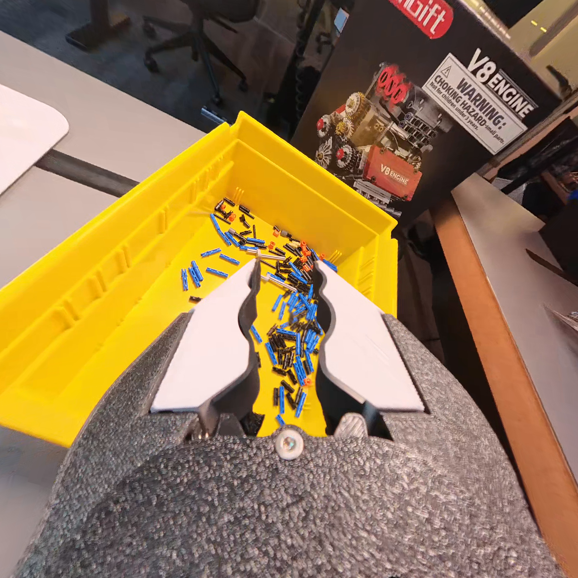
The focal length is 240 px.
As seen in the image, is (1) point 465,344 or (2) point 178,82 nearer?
(1) point 465,344

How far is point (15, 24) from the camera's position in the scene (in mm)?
1123

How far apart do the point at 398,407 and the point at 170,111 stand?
5.651 ft

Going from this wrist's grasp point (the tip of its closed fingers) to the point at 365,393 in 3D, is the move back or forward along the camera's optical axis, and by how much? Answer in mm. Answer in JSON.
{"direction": "back", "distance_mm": 87}

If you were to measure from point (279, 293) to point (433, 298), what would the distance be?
209 mm

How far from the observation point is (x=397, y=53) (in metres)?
0.222

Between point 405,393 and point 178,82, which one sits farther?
point 178,82

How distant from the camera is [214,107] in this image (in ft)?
4.935

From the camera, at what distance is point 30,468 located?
0.493 feet

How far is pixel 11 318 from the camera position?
0.107m

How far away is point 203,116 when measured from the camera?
141.7cm

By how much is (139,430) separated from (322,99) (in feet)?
1.102

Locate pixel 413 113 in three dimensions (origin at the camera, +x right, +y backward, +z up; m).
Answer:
(0.125, -0.244, 0.177)

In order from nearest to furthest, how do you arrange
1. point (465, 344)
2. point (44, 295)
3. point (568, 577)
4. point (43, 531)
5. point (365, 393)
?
point (43, 531) → point (365, 393) → point (44, 295) → point (568, 577) → point (465, 344)

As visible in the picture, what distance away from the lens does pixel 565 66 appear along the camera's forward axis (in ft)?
8.622

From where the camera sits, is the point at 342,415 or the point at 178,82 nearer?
the point at 342,415

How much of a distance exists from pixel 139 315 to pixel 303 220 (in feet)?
0.709

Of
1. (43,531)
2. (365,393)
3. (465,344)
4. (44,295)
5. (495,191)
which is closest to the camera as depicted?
(43,531)

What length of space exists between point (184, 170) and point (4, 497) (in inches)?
9.31

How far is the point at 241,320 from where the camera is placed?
9.3 centimetres

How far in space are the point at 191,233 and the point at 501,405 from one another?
0.331 meters

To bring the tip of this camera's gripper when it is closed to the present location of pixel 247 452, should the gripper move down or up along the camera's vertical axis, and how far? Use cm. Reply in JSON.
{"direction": "down", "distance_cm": 4.8}

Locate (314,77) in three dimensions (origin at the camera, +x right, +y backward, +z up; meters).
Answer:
(0.144, -1.360, 1.188)

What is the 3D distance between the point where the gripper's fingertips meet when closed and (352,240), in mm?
193

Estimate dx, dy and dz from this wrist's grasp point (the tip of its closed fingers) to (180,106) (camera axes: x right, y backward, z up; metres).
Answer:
(-0.609, -1.213, 1.014)

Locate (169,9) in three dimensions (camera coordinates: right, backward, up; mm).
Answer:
(-903, -1826, 2102)

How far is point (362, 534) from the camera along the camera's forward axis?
0.040 metres
